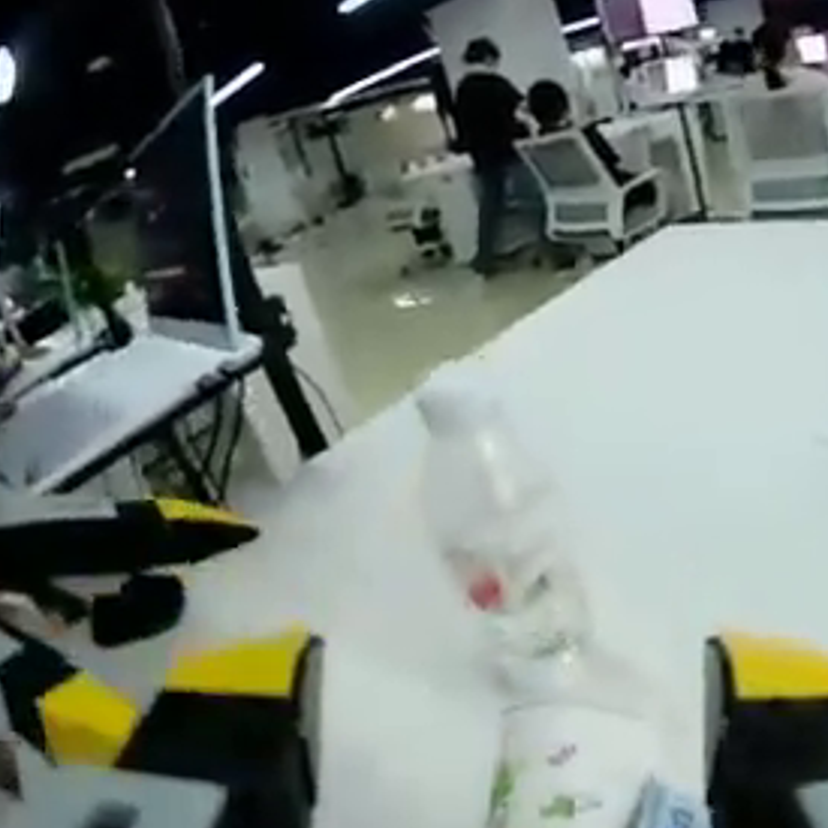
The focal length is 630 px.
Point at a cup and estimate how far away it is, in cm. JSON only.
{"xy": [576, 763], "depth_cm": 19.6}
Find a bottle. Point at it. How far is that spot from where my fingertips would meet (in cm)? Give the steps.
Where the fingertips would meet: at (558, 622), depth ≈ 12.8 cm
Bottle: at (495, 519), depth ≈ 26.2 cm
Forward = object depth − fingertip depth = 26.2 − 12.8 = 13.4 cm
Right of the fingertips ≈ -1.6 cm
Down from the fingertips ≈ 1.0 cm
Distance = √(forward² + right² + down²) = √(13.4² + (-1.6)² + 1.0²) = 13.5 cm
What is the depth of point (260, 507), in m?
0.573
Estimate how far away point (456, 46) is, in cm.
488.1
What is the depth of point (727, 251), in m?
0.900
